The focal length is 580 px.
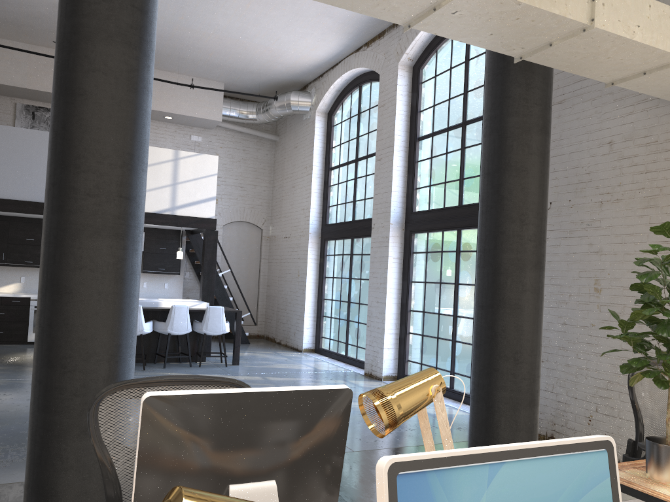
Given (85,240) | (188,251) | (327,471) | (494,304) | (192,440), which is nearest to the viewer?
(192,440)

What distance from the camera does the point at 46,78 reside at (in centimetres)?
1065

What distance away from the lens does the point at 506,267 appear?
441 centimetres

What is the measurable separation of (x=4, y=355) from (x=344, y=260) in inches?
226

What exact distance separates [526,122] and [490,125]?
0.28 metres

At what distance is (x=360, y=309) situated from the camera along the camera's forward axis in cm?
992

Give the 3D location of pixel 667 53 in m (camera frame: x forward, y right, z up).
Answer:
(3.68, 2.11, 1.31)

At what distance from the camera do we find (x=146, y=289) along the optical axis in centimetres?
1182

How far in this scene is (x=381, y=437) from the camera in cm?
153

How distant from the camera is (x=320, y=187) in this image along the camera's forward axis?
11.4 meters

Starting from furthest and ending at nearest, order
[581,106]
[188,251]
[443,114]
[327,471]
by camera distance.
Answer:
[188,251] > [443,114] > [581,106] > [327,471]

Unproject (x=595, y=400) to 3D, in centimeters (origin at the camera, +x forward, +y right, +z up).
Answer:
(521, 234, -126)

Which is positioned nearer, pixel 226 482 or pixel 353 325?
pixel 226 482

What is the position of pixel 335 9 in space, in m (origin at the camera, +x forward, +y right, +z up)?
(8.53, 0.01, 3.68)

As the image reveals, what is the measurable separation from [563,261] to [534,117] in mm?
1780

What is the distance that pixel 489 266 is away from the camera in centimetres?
449

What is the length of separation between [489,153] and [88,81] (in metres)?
2.93

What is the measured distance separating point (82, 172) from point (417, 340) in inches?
239

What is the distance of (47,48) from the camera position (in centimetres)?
1066

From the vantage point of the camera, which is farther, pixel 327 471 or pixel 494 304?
pixel 494 304

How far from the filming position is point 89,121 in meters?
3.06

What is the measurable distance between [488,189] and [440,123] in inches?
153

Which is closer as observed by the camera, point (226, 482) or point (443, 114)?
point (226, 482)
